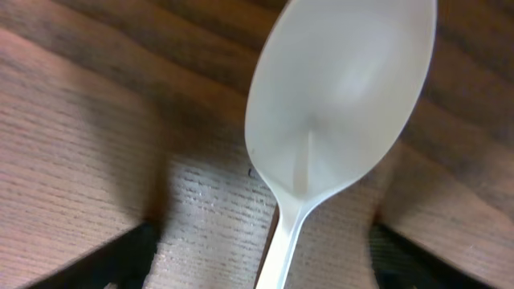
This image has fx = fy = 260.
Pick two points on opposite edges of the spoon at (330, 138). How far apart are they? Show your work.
Physical size ≈ 4.3 cm
Endpoints: (246, 108), (381, 157)
Size in pixels = √((381 - 246)² + (157 - 108)²) = 144 px
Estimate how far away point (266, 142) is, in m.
0.077
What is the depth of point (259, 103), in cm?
7.2
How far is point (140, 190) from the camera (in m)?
0.088
